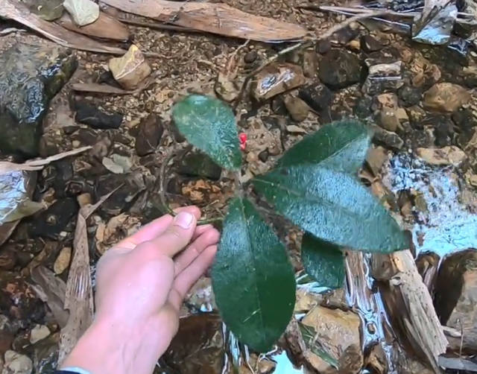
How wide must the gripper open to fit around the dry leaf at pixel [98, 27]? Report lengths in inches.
I'd estimate 1.3 inches.
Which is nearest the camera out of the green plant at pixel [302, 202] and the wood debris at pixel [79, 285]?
It's the green plant.
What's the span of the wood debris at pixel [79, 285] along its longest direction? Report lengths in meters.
It comes to about 0.184 meters.
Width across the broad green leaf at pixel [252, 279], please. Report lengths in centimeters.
7.6 centimeters or so.
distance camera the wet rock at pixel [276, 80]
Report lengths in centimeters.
Close to 131.6 centimeters.
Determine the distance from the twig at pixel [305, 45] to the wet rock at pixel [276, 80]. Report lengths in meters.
Just about 0.073 meters.
